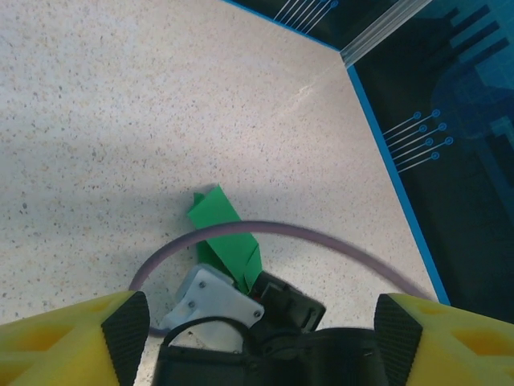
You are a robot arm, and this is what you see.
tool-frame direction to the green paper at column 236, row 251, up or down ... down
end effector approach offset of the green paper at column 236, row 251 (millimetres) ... 243
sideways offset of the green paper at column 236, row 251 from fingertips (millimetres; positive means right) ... -31
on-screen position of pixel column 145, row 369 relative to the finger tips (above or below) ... below
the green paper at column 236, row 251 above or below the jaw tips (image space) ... above
